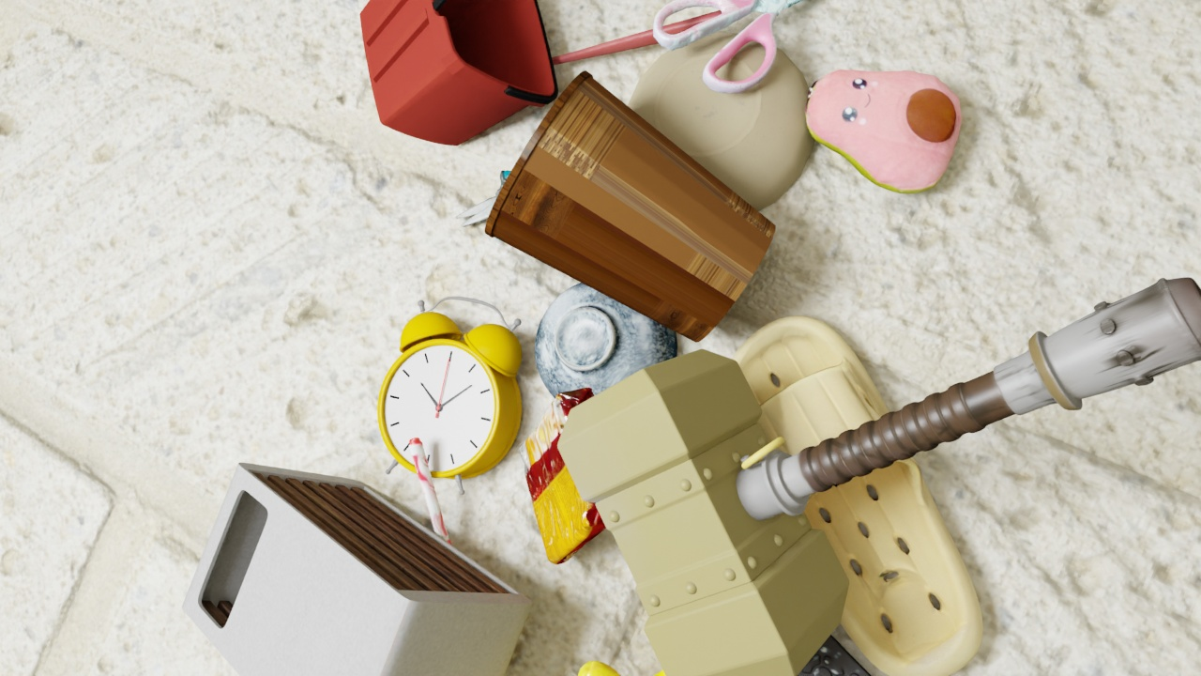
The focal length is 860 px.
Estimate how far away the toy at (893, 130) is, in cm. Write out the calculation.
Edge pixels: (805, 123), (961, 123)
Real span: about 11.2 cm
Span in pixels = 961 - 805 = 156 px
Distance from the camera = focal length * real span / span in pixels = 860 * 11.2 / 156 = 61.7 cm
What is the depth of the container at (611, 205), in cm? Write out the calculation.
Edge pixels: (525, 146), (747, 284)
Real span: about 18.4 cm
Span in pixels = sqrt((747 - 525)^2 + (284 - 146)^2) = 261 px
Distance from the camera = focal length * real span / span in pixels = 860 * 18.4 / 261 = 60.6 cm
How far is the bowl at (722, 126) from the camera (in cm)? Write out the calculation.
Edge pixels: (658, 57), (802, 173)
Real span: about 14.2 cm
Span in pixels = sqrt((802 - 658)^2 + (173 - 57)^2) = 185 px
Distance from the camera = focal length * real span / span in pixels = 860 * 14.2 / 185 = 66.0 cm
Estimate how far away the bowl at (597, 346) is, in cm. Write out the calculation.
Edge pixels: (534, 339), (678, 339)
Real span: about 10.9 cm
Span in pixels = 678 - 534 = 144 px
Distance from the camera = focal length * real span / span in pixels = 860 * 10.9 / 144 = 65.1 cm
